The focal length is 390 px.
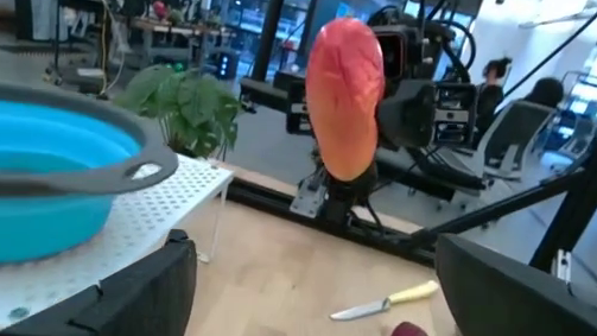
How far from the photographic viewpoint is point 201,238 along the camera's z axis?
576 mm

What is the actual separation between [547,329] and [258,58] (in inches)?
49.50

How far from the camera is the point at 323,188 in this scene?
0.831 meters

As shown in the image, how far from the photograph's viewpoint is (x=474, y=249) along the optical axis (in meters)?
0.094

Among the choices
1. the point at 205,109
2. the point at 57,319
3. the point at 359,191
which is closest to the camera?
the point at 57,319

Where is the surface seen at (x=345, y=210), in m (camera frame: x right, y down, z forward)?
(0.086, 0.079, 0.711)

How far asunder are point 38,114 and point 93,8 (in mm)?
4856

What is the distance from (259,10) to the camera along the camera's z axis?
541.8 centimetres

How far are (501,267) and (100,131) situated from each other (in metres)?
0.340

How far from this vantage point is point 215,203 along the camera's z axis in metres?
0.694

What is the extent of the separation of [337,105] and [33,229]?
213 mm

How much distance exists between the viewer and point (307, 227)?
70.6cm

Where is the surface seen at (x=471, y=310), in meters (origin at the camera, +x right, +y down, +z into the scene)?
(0.040, 0.033, 0.090)

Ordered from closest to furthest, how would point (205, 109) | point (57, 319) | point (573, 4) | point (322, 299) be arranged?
point (57, 319), point (322, 299), point (205, 109), point (573, 4)

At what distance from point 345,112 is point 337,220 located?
1.452ft

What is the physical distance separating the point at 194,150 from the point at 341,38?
359 millimetres

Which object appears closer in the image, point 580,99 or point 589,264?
point 589,264

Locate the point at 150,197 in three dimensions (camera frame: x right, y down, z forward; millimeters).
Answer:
(-146, 29, 369)

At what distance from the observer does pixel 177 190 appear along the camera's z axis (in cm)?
39.9

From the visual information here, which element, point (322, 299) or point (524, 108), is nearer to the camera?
point (322, 299)

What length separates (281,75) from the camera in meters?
1.192

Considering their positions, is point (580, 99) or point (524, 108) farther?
point (580, 99)

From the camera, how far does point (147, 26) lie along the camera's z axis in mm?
4745
